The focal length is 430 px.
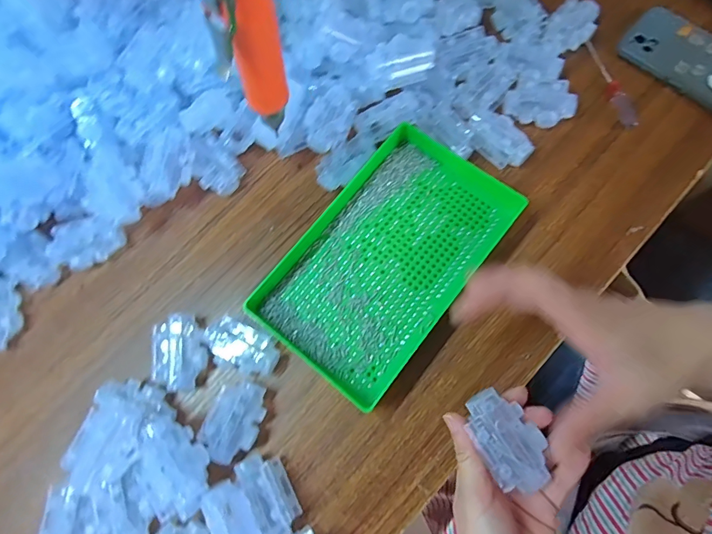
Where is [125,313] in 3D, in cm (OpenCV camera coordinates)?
(-22.9, 4.6, 42.2)

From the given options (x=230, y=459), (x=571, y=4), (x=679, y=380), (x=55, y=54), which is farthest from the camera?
(x=571, y=4)

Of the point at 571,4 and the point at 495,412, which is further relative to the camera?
the point at 571,4

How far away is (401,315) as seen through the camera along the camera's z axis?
0.401 metres

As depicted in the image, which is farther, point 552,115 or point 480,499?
point 552,115

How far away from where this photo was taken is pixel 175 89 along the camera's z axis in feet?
1.445

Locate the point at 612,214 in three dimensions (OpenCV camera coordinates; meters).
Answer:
(0.261, -0.053, 0.433)

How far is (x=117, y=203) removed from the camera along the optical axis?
419 mm

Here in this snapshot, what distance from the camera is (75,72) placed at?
16.28 inches

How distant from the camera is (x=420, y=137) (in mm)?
427

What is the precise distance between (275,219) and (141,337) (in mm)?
175

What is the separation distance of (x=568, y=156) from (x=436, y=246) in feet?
0.582

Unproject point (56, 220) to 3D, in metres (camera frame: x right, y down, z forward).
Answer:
(-0.312, -0.049, 0.443)

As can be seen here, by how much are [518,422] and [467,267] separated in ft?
0.501

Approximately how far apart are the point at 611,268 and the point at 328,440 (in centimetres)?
31.5

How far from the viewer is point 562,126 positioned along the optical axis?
0.455 m

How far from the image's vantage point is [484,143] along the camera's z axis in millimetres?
442

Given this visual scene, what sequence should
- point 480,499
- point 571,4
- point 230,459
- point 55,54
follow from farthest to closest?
point 571,4 → point 55,54 → point 230,459 → point 480,499

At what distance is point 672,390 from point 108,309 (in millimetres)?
466

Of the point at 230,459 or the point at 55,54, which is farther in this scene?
the point at 55,54

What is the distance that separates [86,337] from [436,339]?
34.3 cm

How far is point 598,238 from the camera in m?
0.424

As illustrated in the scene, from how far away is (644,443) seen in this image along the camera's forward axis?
40.9cm
